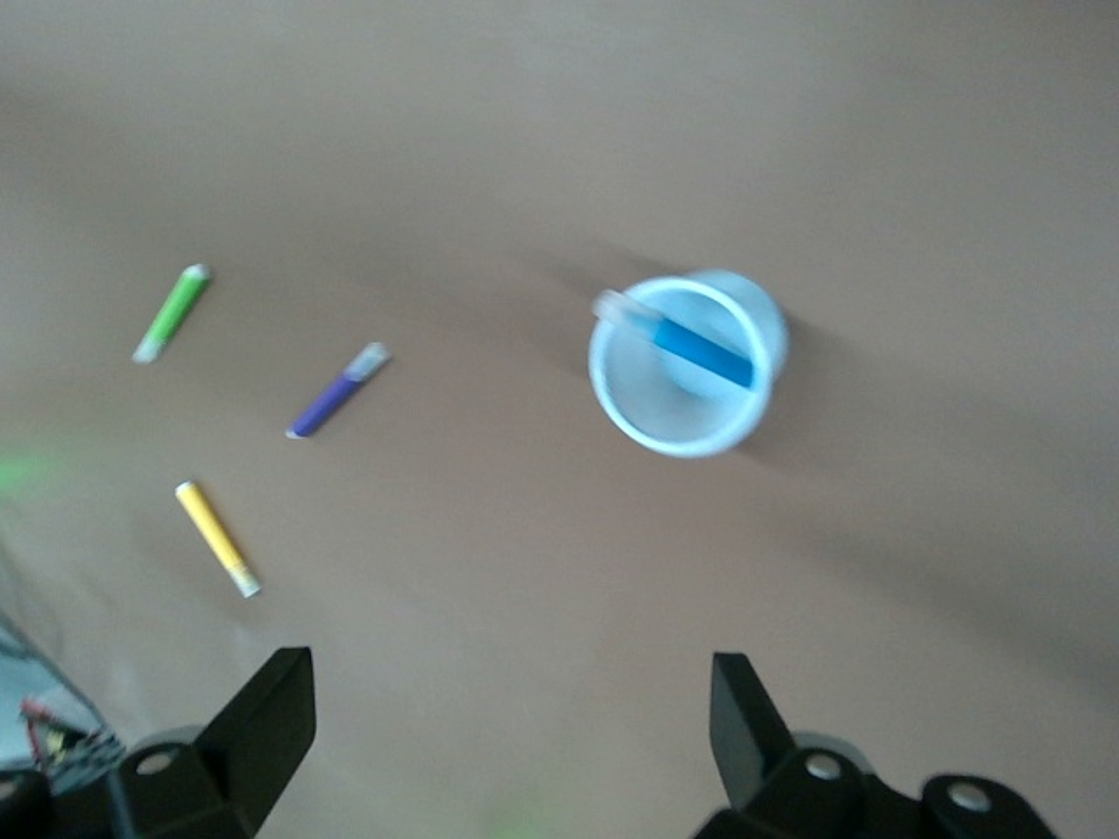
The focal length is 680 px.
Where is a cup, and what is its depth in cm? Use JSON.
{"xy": [684, 404], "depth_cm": 41.4}
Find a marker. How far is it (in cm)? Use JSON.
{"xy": [703, 350], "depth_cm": 36.4}
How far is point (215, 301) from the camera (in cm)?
59.1
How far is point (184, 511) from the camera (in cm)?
69.9
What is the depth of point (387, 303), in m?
0.51
